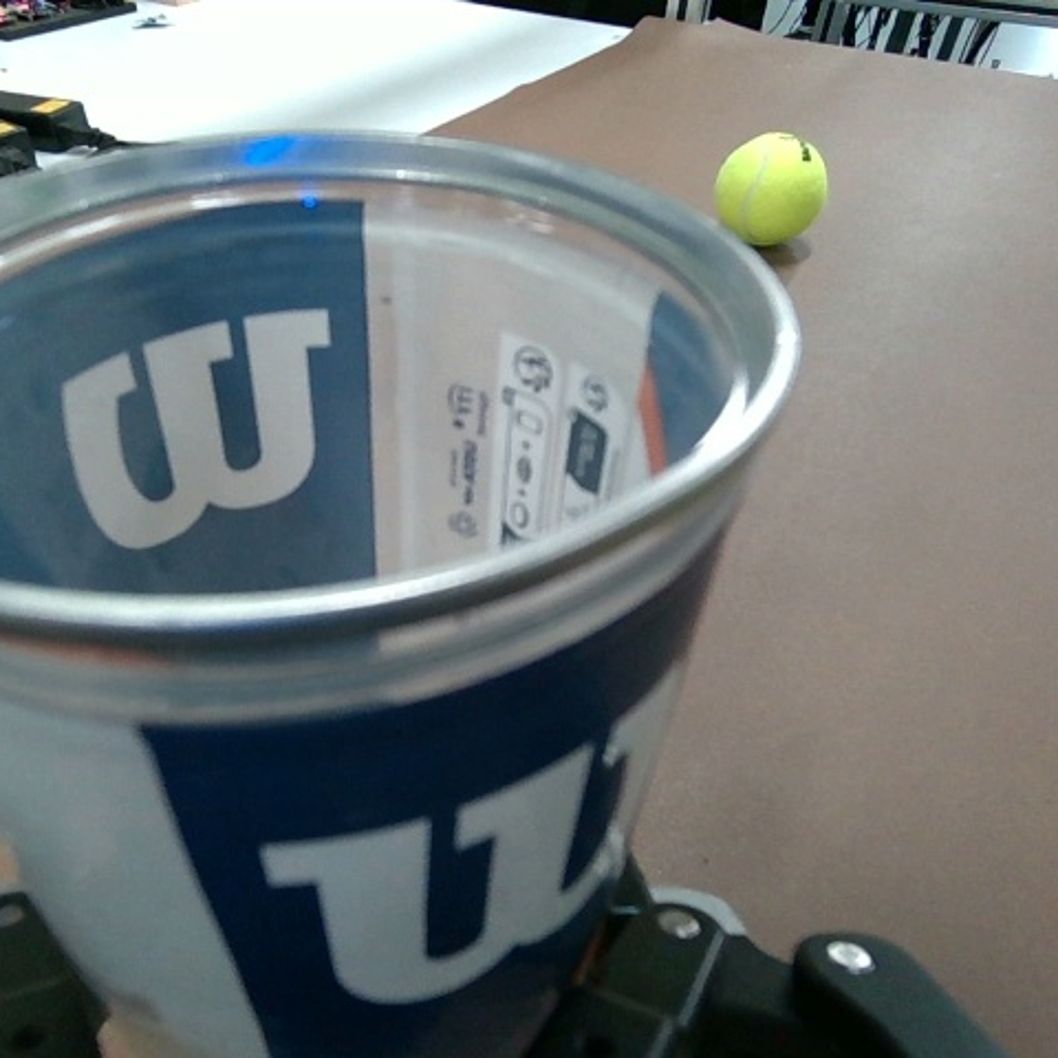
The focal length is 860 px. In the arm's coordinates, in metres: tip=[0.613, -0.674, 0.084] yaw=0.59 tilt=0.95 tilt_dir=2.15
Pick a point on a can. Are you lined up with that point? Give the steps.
Can: at (305, 552)
Where the gripper would land if it went straight down: (379, 1022)
Offset right in the picture ≈ -0.012 m
Offset up in the picture ≈ 0.033 m
Picture right, in the arm's axes = (cos(yaw), sin(yaw)) = (cos(0.59), sin(0.59)) = (0.831, 0.556)
Picture up, in the arm's axes = (-sin(yaw), cos(yaw)) = (-0.556, 0.831)
Move = offset right * picture right + offset up * picture up = -0.012 * (0.831, 0.556) + 0.033 * (-0.556, 0.831) = (-0.028, 0.021) m
New position = tip + move = (0.613, -0.674) + (-0.028, 0.021) = (0.585, -0.653) m
Distance to move = sqrt((-0.028)^2 + 0.021^2) = 0.035 m
Lined up (within 0.02 m)? 0.035 >= 0.02, so no
